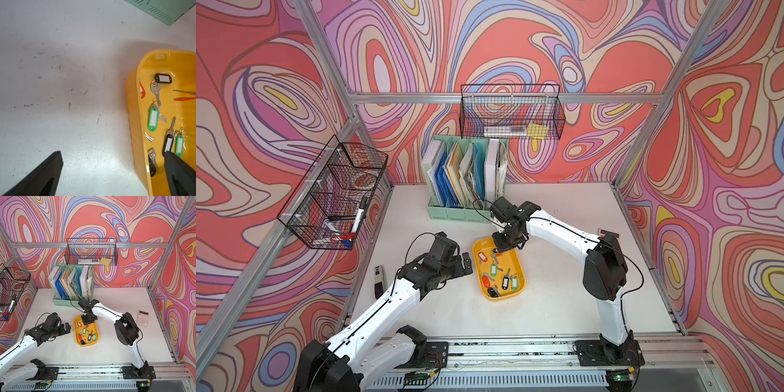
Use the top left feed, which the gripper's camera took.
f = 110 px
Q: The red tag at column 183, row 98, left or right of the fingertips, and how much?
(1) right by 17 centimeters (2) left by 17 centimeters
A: 1
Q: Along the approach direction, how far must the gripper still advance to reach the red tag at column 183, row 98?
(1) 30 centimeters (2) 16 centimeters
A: 2
